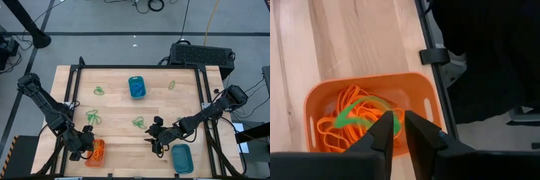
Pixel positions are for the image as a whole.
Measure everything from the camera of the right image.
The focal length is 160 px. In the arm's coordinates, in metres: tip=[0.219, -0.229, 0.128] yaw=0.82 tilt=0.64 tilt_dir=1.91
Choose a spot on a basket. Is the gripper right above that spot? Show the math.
Basket: pixel (372, 82)
Spot straight below the gripper: (366, 122)
Gap right in the image ~ 0.007 m
Gap up in the image ~ 0.050 m
Image right, in the arm's axes = (cos(yaw), sin(yaw)) = (cos(0.82), sin(0.82)) = (0.682, 0.731)
Image up, in the arm's axes = (-sin(yaw), cos(yaw)) = (-0.731, 0.682)
Move = gap right * image right + gap up * image up = 0.007 * (0.682, 0.731) + 0.050 * (-0.731, 0.682) = (-0.032, 0.039) m
Goal = tip + move = (0.219, -0.229) + (-0.032, 0.039) = (0.187, -0.190) m
Length of the move = sqrt((-0.032)**2 + 0.039**2) = 0.050 m
Lined up (within 0.02 m)? 0.050 >= 0.02, so no
